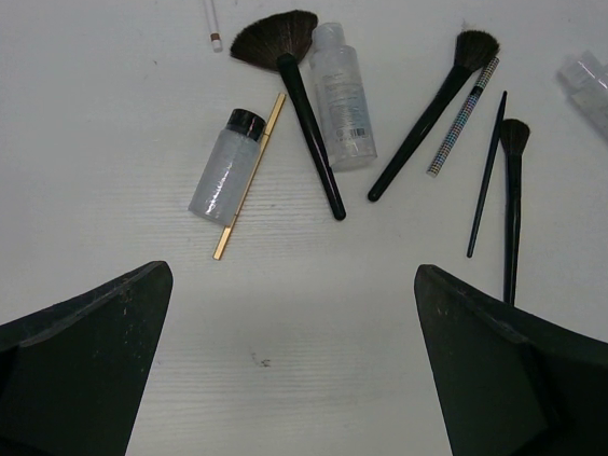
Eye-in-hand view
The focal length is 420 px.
Estimate how far from the lens the point at (2, 320) is. I need it in inches.
12.8 in

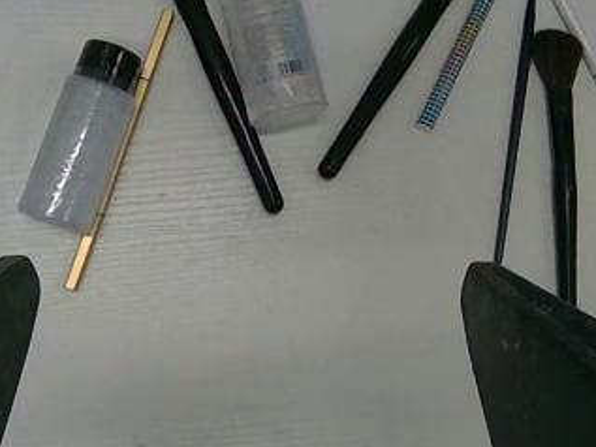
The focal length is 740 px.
Estimate how far from the lens the point at (369, 138) is. I need it in inches.
15.4 in

